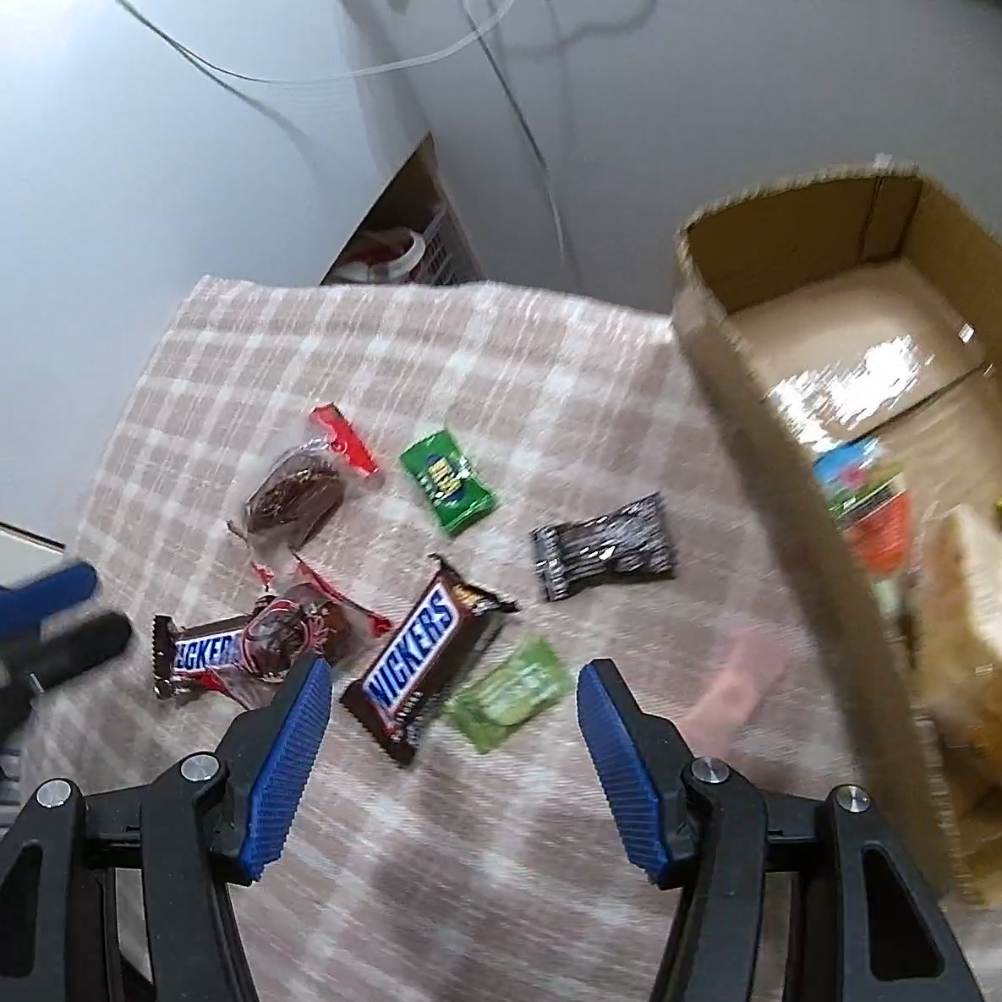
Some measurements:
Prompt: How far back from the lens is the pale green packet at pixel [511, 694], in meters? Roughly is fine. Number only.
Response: 0.18

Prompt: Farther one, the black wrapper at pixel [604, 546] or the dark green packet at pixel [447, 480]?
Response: dark green packet

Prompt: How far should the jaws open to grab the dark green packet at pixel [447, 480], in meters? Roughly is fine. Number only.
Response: 0.02

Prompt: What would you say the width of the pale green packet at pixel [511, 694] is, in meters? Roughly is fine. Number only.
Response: 0.02

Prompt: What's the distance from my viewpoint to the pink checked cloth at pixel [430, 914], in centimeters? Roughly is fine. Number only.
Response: 16

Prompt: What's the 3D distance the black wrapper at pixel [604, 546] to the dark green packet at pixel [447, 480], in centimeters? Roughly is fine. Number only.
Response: 7

